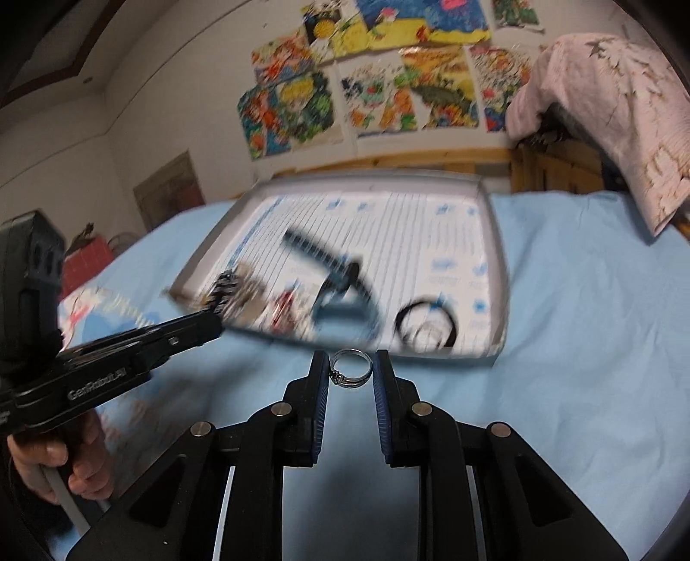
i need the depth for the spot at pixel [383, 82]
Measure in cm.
80.9 cm.

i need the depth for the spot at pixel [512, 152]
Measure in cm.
76.6 cm.

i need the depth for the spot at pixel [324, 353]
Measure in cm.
11.5 cm.

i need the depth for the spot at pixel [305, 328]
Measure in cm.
23.4 cm.

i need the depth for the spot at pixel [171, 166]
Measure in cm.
135.6 cm.

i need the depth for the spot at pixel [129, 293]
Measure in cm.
29.6 cm.

